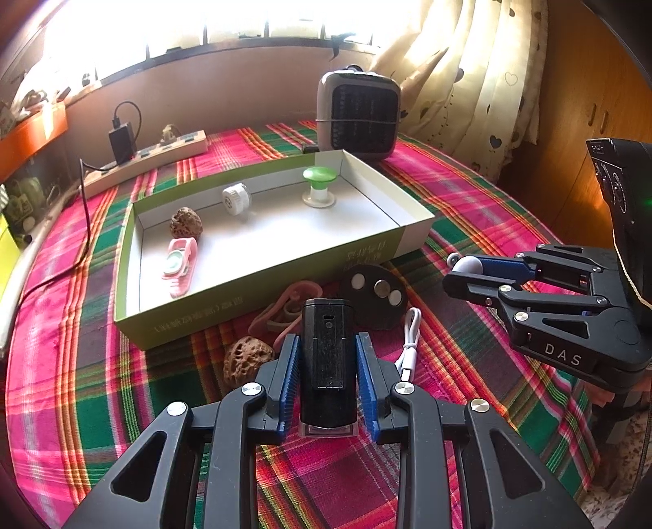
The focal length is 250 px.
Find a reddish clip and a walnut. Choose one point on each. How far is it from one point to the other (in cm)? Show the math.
Reddish clip: pixel (281, 316), depth ≈ 14.4 cm
Walnut: pixel (245, 357), depth ≈ 11.3 cm
Gap across the image ≈ 2.0 cm
Depth gap = 14.4 − 11.3 = 3.1 cm
Total distance = √(gap across the image² + depth gap²) = √(2.0² + 3.1²) = 3.7 cm
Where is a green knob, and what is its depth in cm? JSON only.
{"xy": [320, 177], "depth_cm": 22.3}
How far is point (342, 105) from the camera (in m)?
0.27
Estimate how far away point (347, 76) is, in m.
0.24
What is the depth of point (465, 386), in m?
0.13
